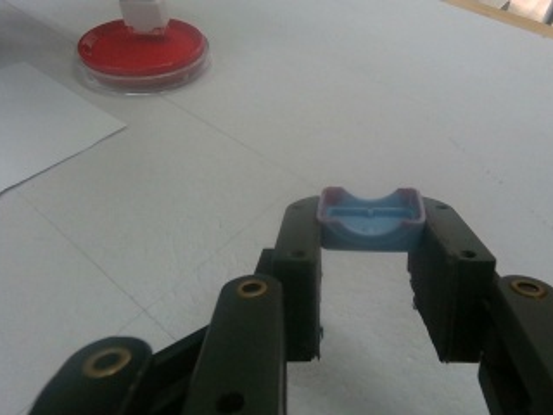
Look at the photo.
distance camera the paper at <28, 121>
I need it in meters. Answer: Approx. 0.201 meters.
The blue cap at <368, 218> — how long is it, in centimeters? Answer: Approx. 2.2 centimeters.
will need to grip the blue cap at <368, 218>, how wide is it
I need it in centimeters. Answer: Approx. 1.1 centimeters.
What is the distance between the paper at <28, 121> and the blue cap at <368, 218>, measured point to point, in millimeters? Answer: Approx. 214 millimeters.
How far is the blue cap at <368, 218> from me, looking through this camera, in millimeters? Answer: Approx. 83 millimeters.
